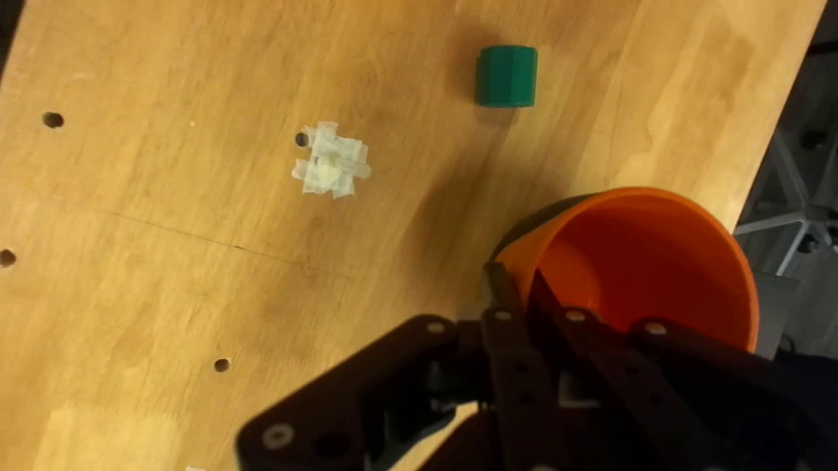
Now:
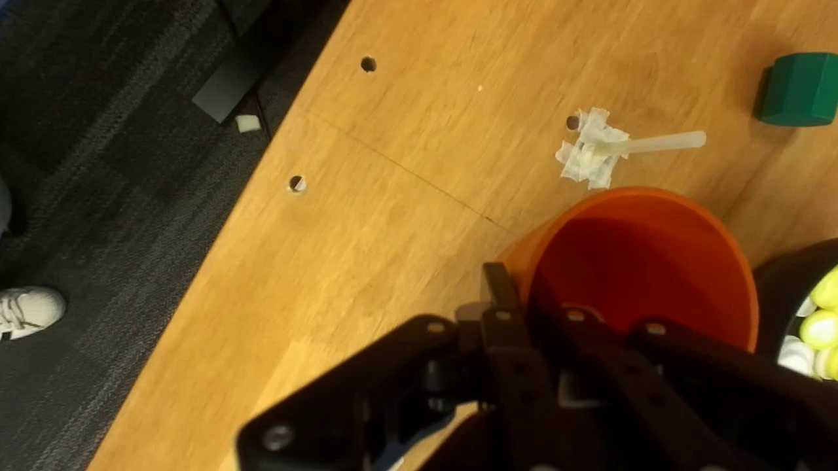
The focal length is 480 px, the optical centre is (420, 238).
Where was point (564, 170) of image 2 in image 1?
[304, 186]
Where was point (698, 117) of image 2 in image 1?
[425, 113]
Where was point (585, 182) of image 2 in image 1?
[329, 193]
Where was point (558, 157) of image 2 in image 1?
[295, 175]
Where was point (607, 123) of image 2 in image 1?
[338, 134]
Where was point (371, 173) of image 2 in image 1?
[92, 230]
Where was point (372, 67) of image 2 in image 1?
[58, 122]
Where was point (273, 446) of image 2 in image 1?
on the gripper
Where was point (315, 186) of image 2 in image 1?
[28, 256]
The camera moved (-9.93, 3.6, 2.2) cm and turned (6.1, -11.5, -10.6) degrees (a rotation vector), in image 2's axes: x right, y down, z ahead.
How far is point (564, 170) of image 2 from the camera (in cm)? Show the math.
Same point in image 1: (304, 186)
Lens distortion: small
With the camera's turn undone = (304, 186) rotated by (-6.1, 11.5, 10.6) degrees = (409, 227)
Parallax in x = 409 - 564 = -155 px
Pixels from centre = 409 - 420 = -11 px
Depth = (focal length * move right - pixels from centre * move ahead) / parallax = (480 * (-9.93) - (-11) * 2.2) / (-155) = (-4766.4 - (-24.2)) / (-155) = -4742.2 / (-155) = 30.6 cm
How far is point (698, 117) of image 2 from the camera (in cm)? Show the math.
Same point in image 1: (425, 113)
Lens distortion: small
With the camera's turn undone = (425, 113) rotated by (-6.1, 11.5, 10.6) degrees = (540, 176)
Parallax in x = 540 - 698 = -158 px
Pixels from centre = 540 - 420 = 120 px
Depth = (focal length * move right - pixels from centre * move ahead) / parallax = (480 * (-9.93) - 120 * 2.2) / (-158) = (-4766.4 - 264) / (-158) = -5030.4 / (-158) = 31.8 cm
